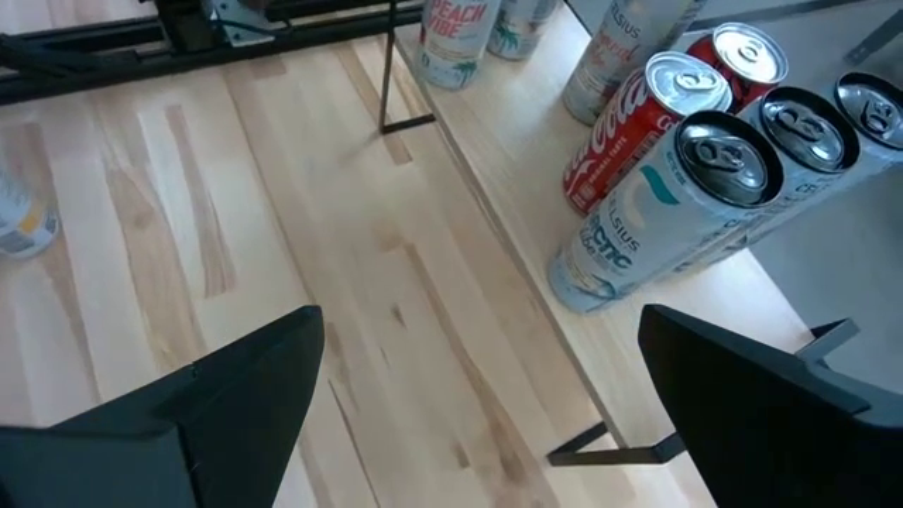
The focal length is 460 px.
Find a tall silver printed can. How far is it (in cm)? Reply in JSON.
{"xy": [703, 182], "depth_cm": 20.2}
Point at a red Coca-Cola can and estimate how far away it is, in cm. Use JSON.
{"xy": [687, 89], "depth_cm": 26.8}
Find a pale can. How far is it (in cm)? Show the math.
Pixel: (456, 26)
Edge pixels: (420, 35), (484, 46)
Apparent size = √((484 - 420)² + (46 - 35)²) = 65 px
True size ≈ 5.1 cm
Distance = focal length · true size / apparent size = 460 · 5.1 / 65 = 36.1 cm
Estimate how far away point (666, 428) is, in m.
0.31
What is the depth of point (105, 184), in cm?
45.8
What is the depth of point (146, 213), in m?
0.45
